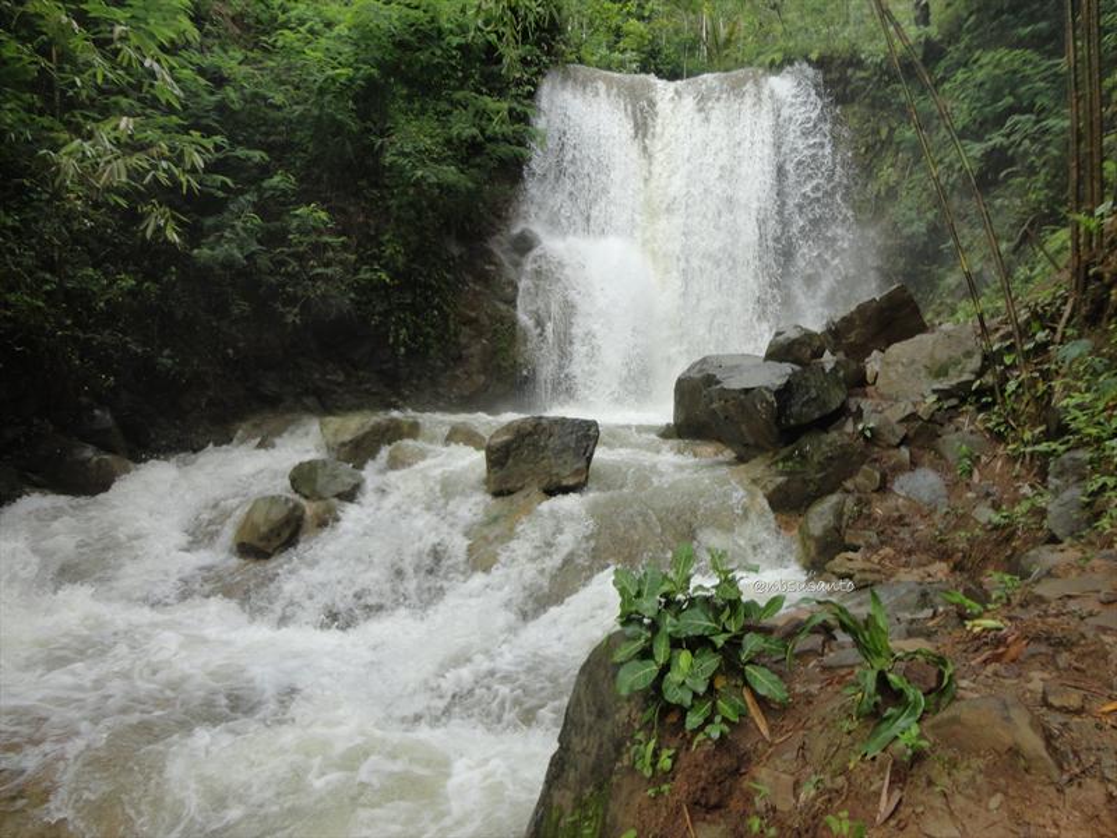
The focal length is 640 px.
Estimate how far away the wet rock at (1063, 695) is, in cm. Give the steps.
Endpoints: (1042, 691), (1084, 705)
Physical size ~ 14.2 cm
Size in the image = sqrt((1084 - 1042)**2 + (705 - 691)**2) = 44 px
Depth = focal length * physical size / size in the image = 640 * 14.2 / 44 = 206.5 cm
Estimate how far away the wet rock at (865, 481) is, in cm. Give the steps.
Endpoints: (844, 482), (883, 482)
Physical size ~ 37.1 cm
Size in the image = 883 - 844 = 39 px
Depth = focal length * physical size / size in the image = 640 * 37.1 / 39 = 608.8 cm
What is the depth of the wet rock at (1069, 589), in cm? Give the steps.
Endpoints: (1031, 590), (1116, 583)
Physical size ~ 38.6 cm
Size in the image = sqrt((1116 - 1031)**2 + (590 - 583)**2) = 85 px
Depth = focal length * physical size / size in the image = 640 * 38.6 / 85 = 290.6 cm
